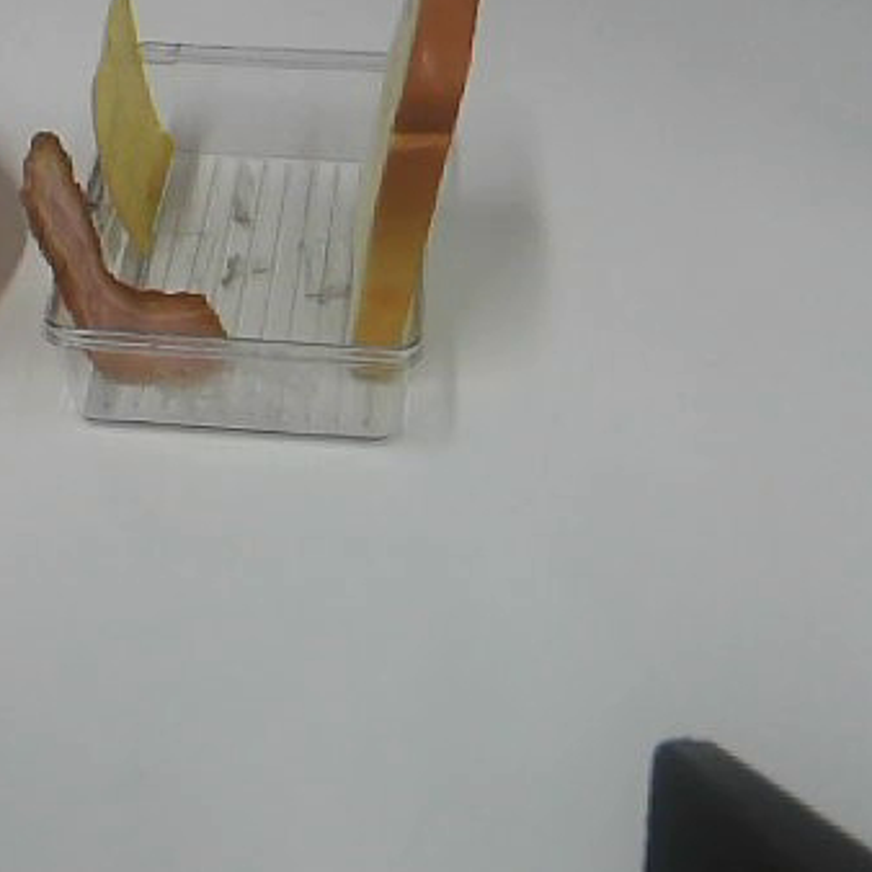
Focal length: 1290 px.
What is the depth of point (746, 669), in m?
0.410
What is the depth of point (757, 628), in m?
0.420
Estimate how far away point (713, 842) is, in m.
0.104
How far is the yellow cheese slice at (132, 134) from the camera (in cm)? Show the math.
Real span: about 8.8 cm
Edge pixels: (108, 15), (152, 232)
Apparent span = sqrt((152 - 108)^2 + (232 - 15)^2) = 221 px
Depth = focal length * real span / apparent span = 1290 * 8.8 / 221 = 51.4 cm
